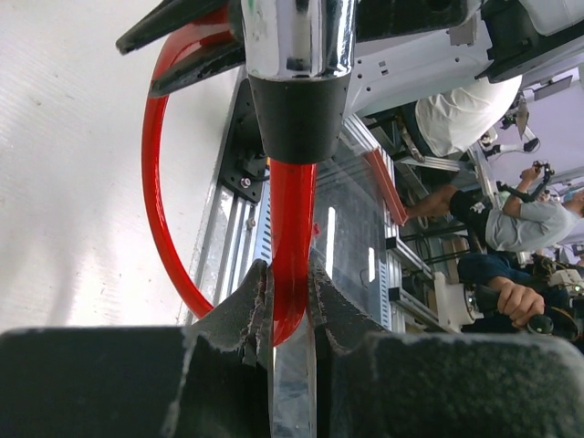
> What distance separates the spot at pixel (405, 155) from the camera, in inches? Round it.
85 inches
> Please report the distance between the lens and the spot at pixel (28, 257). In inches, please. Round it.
11 inches
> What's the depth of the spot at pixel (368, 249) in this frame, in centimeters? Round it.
75 centimeters
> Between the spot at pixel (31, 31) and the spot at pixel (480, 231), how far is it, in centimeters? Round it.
284 centimeters
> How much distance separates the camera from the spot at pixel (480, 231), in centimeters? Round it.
263 centimeters
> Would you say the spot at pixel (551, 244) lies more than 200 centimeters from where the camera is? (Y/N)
Y
